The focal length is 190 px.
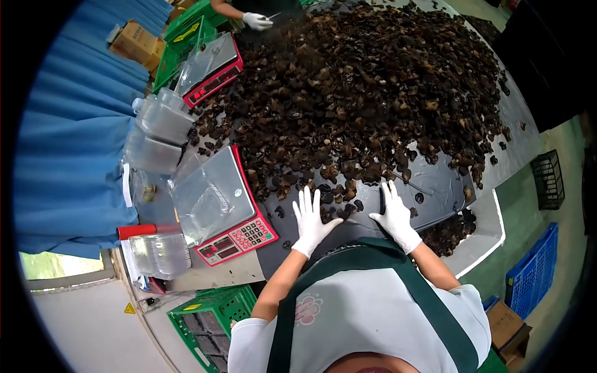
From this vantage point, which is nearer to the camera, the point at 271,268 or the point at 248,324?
the point at 248,324

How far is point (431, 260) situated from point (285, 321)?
13.49 inches

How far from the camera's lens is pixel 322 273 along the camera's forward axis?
0.945ft

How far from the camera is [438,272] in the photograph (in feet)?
1.081

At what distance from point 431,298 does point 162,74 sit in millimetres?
1616

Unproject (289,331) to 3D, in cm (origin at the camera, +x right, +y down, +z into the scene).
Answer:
(-2.2, 19.0, 20.9)

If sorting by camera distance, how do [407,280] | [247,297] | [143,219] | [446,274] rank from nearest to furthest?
[407,280], [446,274], [247,297], [143,219]

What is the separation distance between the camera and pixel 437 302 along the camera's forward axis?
6.89 inches

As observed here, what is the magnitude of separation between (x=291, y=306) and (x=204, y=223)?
0.384 metres

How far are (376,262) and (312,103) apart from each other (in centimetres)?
44.3

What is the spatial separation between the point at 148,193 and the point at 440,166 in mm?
1149

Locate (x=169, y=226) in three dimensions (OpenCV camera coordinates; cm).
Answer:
(-68.8, 18.0, 78.3)

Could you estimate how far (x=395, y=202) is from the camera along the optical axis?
1.469 feet

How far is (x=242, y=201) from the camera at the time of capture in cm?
48.4

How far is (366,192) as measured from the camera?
0.516 meters

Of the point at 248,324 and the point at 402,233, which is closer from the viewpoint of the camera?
the point at 248,324

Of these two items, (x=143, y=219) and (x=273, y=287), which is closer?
(x=273, y=287)

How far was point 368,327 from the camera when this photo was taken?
17.9 centimetres

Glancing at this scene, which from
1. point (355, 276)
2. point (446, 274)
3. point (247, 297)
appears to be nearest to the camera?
point (355, 276)

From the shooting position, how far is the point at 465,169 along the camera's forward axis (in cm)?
42.7

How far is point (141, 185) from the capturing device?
0.631 metres

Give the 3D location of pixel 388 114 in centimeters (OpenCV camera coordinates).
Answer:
(23.2, -21.5, 46.8)

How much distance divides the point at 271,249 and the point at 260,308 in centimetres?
21.4
